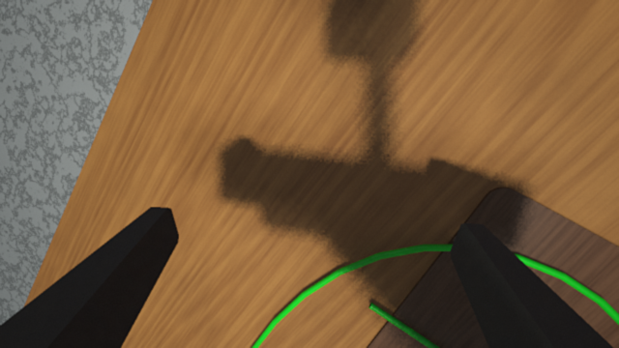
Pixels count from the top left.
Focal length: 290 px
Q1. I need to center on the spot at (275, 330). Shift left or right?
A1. left

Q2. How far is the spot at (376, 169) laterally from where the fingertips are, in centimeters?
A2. 3.5 centimeters to the right

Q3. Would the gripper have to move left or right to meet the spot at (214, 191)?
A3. left

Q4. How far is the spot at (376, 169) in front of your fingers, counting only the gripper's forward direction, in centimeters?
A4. 6.7 centimeters

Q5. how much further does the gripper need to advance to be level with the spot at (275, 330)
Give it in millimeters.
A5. 38 millimeters

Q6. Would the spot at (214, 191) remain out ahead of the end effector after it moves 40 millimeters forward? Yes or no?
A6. yes

